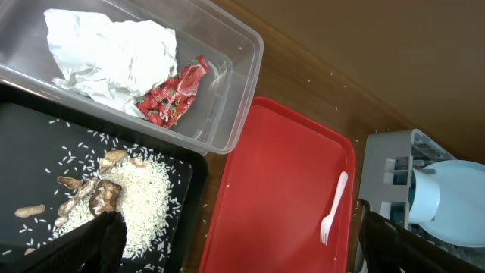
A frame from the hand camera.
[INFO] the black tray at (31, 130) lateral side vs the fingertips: Left.
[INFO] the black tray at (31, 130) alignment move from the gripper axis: Left: 25 cm, then down: 5 cm.
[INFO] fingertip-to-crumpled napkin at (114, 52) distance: 32 cm.
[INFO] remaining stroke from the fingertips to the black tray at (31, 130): 19 cm.
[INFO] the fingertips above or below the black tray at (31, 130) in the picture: Below.
